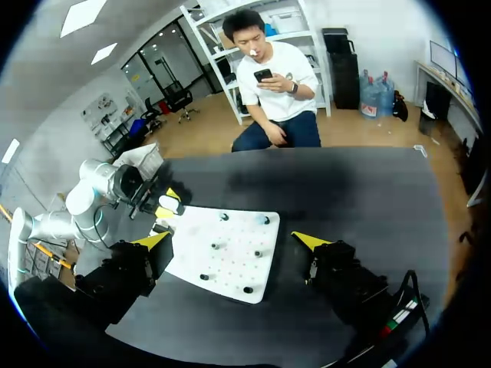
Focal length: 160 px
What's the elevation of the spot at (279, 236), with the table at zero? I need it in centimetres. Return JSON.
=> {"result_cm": 0.0}
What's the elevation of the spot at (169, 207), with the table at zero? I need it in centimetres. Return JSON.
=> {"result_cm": 4.5}
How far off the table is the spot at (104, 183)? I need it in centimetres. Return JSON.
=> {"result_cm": 15.8}
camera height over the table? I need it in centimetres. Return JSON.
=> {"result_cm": 26.0}
